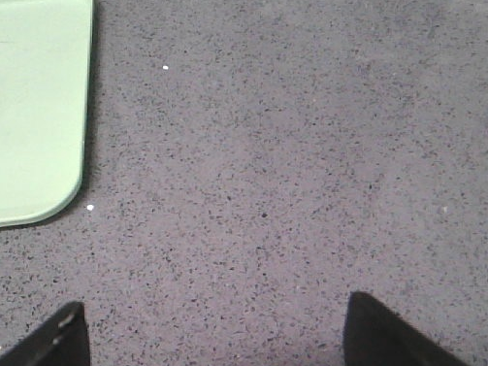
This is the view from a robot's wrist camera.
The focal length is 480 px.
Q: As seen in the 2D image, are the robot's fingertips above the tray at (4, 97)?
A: No.
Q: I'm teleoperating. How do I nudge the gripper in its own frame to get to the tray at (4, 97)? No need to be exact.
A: Left: 18 cm, up: 1 cm, forward: 30 cm.
